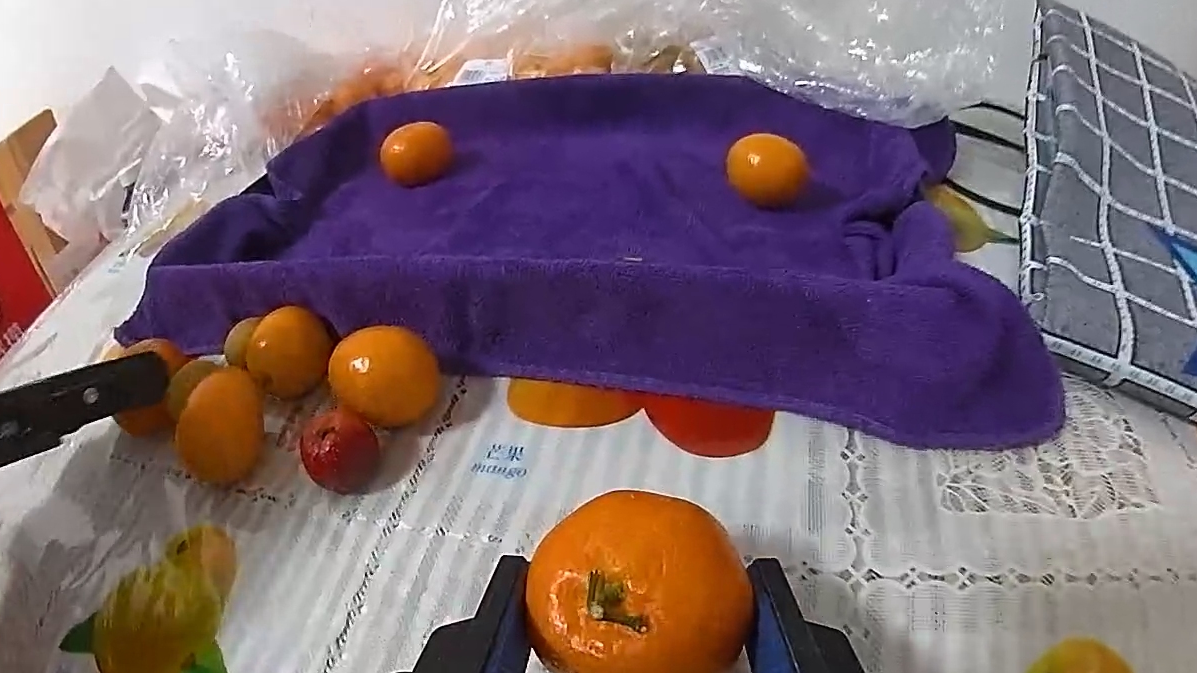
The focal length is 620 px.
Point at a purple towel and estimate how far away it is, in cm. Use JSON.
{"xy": [585, 239], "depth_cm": 24.3}
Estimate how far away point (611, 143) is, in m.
0.31
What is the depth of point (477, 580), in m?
0.15
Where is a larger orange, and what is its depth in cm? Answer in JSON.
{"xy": [640, 600], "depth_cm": 9.8}
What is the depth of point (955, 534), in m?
0.14
